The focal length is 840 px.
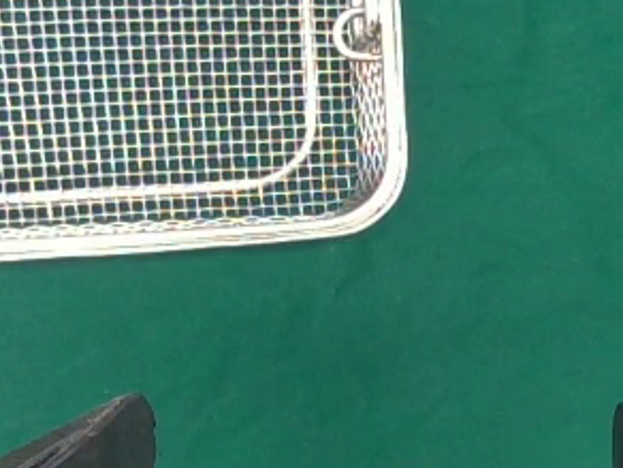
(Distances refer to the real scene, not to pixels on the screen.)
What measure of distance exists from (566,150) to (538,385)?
102 mm

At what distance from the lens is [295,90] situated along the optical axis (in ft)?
1.12

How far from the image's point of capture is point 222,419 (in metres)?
0.34

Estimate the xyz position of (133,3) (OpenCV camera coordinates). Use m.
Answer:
(-0.066, -0.086, 0.338)

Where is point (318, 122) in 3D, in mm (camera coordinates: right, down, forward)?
(4, -43, 342)

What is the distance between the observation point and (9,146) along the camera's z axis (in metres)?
0.34

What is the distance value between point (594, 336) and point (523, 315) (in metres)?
0.03

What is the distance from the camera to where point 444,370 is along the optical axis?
0.35m

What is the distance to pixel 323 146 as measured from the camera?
1.123 ft

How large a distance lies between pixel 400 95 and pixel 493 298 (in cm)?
11.5

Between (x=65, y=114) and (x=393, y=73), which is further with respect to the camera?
(x=65, y=114)

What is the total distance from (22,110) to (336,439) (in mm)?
177

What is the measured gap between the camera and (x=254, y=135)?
340 mm

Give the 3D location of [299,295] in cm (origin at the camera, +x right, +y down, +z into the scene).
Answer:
(-0.4, 2.6, 34.6)

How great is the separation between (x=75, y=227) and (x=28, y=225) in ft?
0.07

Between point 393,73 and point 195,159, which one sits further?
point 195,159

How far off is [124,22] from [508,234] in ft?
0.57

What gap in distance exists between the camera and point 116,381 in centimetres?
34.1

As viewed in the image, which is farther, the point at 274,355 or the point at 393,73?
the point at 274,355

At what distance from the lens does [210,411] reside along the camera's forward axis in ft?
1.13

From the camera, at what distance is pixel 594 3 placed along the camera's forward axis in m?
0.35
